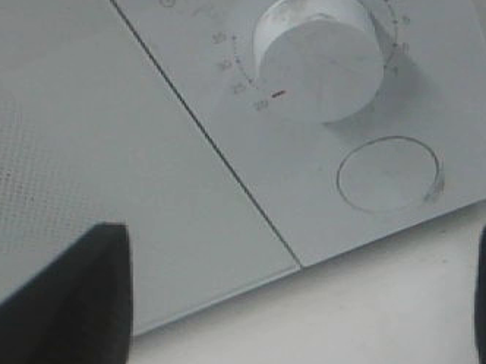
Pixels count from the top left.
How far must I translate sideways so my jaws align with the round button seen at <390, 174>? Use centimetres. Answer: Approximately 3.2 centimetres to the right.
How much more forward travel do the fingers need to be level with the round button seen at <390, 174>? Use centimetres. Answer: The round button seen at <390, 174>: 12.6 centimetres.
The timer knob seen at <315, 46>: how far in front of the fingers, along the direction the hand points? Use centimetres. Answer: About 9.1 centimetres.
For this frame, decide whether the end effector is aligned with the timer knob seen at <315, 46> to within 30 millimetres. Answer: Yes
